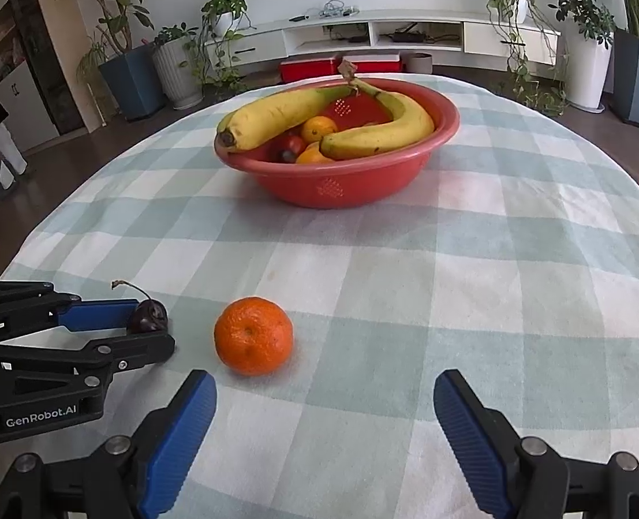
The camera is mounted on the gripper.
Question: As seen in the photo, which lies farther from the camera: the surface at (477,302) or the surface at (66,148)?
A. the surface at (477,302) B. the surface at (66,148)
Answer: B

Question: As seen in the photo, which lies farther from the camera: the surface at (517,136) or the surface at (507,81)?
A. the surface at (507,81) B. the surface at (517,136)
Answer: A

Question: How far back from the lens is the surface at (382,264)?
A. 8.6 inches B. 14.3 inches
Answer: A

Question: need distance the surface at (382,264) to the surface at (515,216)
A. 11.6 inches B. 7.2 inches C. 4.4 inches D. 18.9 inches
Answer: C

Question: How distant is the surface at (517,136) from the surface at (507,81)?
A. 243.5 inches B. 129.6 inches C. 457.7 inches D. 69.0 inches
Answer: D

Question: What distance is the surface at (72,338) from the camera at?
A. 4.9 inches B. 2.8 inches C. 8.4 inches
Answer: C

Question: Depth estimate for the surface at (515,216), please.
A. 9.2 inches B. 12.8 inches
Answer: A

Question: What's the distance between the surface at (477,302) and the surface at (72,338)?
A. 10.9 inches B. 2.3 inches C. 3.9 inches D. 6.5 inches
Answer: A

